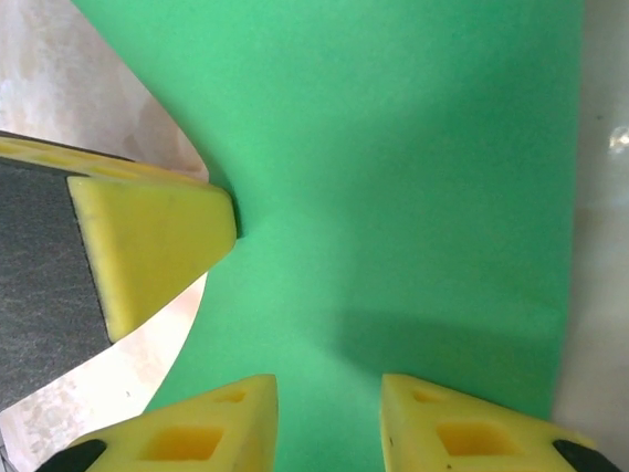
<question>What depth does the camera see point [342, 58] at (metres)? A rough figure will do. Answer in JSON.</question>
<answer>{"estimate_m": 0.08}</answer>
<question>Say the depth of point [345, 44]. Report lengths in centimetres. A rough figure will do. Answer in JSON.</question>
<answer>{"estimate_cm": 8}</answer>
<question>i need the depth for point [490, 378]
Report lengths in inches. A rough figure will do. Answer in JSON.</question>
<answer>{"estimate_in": 3}</answer>
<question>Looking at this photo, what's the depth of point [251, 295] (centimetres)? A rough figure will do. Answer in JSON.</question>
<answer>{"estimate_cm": 12}</answer>
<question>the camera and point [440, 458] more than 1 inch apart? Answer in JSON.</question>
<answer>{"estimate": true}</answer>
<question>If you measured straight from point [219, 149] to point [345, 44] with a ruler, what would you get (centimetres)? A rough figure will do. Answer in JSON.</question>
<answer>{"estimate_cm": 5}</answer>
